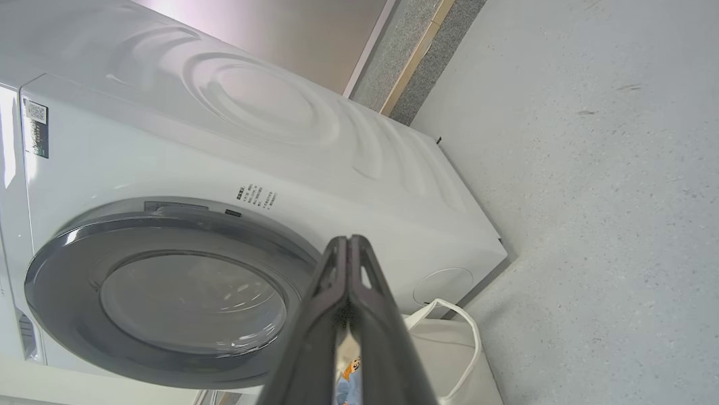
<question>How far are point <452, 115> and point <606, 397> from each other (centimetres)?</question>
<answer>About 70.7 centimetres</answer>
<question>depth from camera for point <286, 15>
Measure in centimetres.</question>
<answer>About 118.9 centimetres</answer>
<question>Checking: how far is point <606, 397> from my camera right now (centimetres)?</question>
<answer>About 42.1 centimetres</answer>
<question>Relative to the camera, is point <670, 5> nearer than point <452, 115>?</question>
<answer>Yep</answer>
